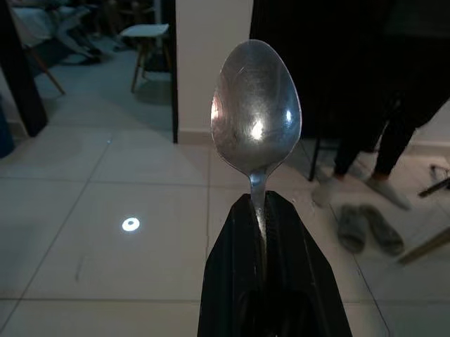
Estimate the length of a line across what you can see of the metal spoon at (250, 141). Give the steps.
Actual span ≈ 3.7 cm
Endpoints: (211, 131), (291, 152)
Span in the image = √((291 − 211)² + (152 − 131)²) = 83 px
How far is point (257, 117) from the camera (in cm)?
11.5
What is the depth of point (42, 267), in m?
0.884
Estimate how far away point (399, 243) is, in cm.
110.8
